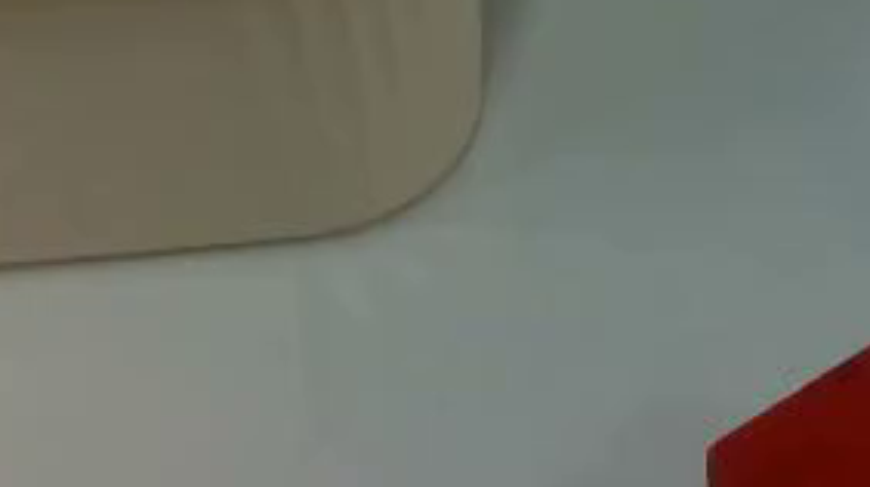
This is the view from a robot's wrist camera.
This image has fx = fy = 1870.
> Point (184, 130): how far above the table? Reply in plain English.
Its height is 5.3 cm.
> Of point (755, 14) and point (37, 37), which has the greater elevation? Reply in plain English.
It's point (37, 37).
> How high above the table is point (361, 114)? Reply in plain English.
Its height is 4.6 cm.
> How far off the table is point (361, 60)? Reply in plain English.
It's 6.6 cm up.
